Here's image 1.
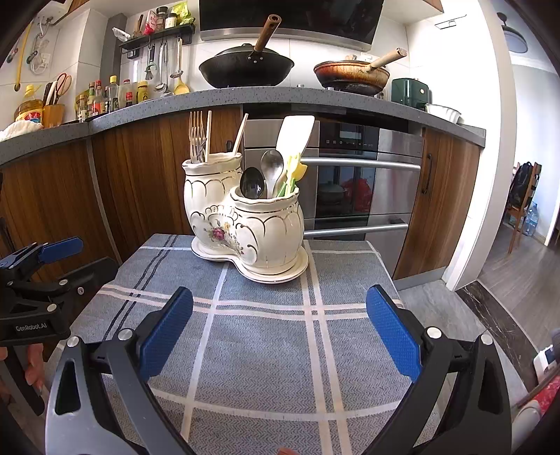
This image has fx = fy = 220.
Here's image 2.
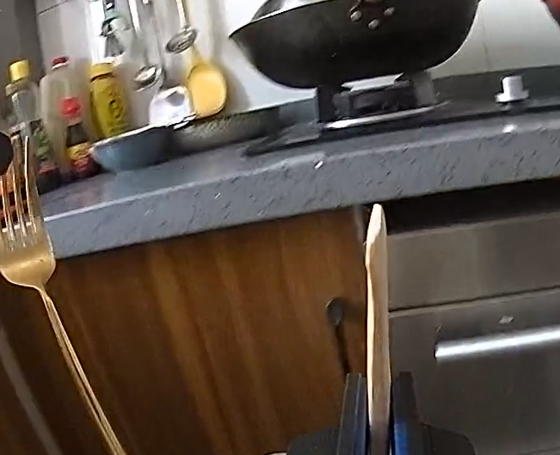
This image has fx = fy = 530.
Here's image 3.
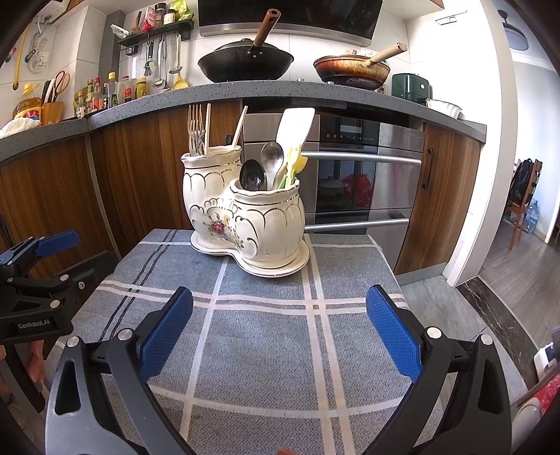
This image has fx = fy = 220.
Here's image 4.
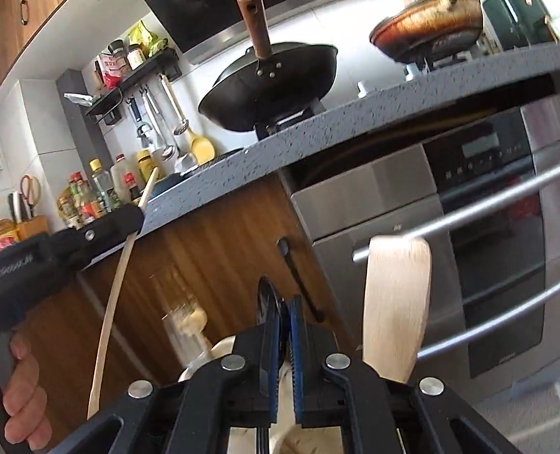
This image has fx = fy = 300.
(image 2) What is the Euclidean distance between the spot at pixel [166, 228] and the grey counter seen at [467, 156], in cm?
27.5 centimeters
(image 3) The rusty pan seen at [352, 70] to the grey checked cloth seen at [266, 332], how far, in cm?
83.3 centimeters
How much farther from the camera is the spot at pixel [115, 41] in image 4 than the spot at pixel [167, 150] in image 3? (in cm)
30.9 centimeters
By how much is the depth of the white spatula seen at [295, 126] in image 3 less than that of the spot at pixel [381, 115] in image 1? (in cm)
31.6 centimeters
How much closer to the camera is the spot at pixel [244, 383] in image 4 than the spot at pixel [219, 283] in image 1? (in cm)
20.3 centimeters
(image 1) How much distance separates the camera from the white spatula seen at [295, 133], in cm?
26.4 centimeters
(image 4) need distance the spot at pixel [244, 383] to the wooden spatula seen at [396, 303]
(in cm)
8.1 centimeters
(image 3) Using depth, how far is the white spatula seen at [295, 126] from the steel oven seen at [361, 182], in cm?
41.9 centimeters
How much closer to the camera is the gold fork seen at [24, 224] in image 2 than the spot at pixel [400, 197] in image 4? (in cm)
19.8 centimeters
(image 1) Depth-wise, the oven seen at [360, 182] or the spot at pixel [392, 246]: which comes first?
the oven seen at [360, 182]
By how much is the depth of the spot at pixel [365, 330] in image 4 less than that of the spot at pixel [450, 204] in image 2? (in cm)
34.5 centimeters
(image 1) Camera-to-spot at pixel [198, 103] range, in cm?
42.1 centimeters
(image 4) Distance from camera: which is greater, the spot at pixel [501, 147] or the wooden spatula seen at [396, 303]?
the spot at pixel [501, 147]
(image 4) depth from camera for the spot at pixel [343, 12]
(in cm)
78.0 centimeters
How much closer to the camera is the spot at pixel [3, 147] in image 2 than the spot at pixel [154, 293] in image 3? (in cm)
5.1 centimeters
